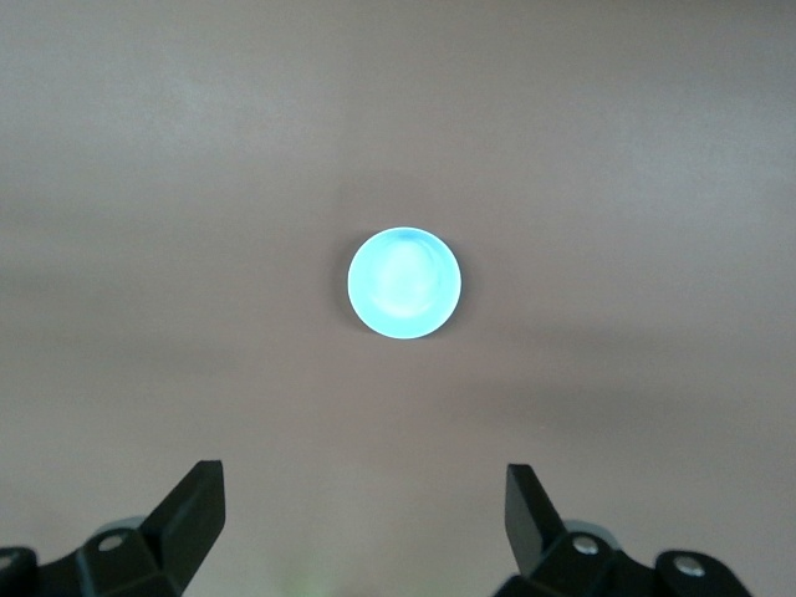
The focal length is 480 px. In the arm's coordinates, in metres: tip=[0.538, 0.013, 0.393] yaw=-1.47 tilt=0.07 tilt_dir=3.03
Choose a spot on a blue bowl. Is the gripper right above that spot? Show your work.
Blue bowl: at (404, 282)
Where the gripper would land: (393, 290)
Gap right in the image ≈ 0.013 m
Gap up in the image ≈ 0.009 m
Image right, in the arm's axes = (cos(yaw), sin(yaw)) = (cos(-1.47), sin(-1.47)) = (0.101, -0.995)
Image up, in the arm's axes = (-sin(yaw), cos(yaw)) = (0.995, 0.101)
Move = gap right · image right + gap up · image up = 0.013 · (0.101, -0.995) + 0.009 · (0.995, 0.101) = (0.010, -0.012) m
New position = tip + move = (0.538, 0.013) + (0.010, -0.012) = (0.548, 0.001) m
Length of the move = √(0.010² + (-0.012)²) = 0.016 m
Lined up (within 0.02 m)? 0.016 < 0.02, so yes
